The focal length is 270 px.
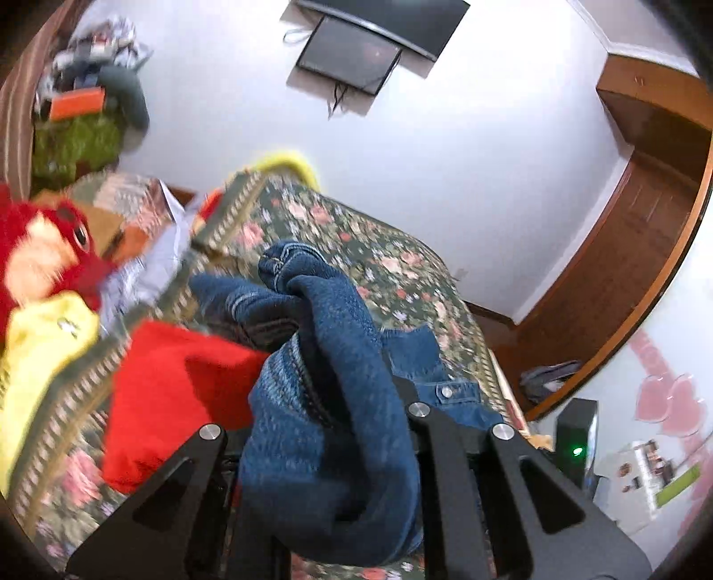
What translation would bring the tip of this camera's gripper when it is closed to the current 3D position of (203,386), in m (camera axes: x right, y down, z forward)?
(-0.158, 0.066, 0.106)

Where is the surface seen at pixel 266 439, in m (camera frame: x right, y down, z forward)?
(-0.026, 0.044, 0.067)

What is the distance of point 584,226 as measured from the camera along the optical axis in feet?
5.348

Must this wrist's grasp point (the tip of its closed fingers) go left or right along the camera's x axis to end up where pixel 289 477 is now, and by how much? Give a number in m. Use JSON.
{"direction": "left", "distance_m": 0.018}

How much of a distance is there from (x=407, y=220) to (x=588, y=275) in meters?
1.502

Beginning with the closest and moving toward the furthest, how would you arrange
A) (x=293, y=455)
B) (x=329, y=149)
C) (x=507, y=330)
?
(x=293, y=455) → (x=329, y=149) → (x=507, y=330)

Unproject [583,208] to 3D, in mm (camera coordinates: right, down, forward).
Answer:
(1807, -629, 1558)

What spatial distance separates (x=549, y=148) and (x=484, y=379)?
1.605 meters

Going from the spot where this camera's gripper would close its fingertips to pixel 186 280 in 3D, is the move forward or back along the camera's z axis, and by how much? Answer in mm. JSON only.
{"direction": "forward", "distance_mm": 253}

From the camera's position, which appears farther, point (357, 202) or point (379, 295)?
point (357, 202)

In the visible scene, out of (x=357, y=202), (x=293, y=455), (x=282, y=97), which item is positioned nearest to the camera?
(x=293, y=455)

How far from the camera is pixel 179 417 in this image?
0.193m

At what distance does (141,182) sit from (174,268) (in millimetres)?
539

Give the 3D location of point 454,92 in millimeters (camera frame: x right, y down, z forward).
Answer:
(491, -988, 1068)

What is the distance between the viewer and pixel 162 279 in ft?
1.167

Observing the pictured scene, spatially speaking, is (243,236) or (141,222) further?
(141,222)

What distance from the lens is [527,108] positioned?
1.103 meters

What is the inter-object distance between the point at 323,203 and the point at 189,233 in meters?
0.341

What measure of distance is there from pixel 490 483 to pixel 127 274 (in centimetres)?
59.5

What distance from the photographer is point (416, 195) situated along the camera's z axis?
143.0 centimetres

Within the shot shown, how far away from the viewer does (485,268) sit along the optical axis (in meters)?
1.814

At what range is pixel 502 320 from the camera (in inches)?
85.21

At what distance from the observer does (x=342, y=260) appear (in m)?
0.587

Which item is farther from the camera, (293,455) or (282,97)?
(282,97)

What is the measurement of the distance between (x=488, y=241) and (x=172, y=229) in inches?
69.41

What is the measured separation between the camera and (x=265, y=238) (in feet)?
1.547

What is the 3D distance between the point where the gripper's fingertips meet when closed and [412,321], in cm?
43.0
